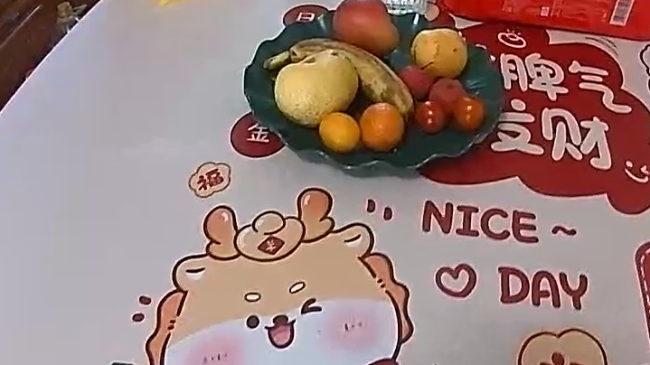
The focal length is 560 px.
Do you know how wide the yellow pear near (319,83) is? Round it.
roughly 0.07m

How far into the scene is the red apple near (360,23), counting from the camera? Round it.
roughly 0.51m

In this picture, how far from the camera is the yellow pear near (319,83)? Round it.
roughly 0.45m

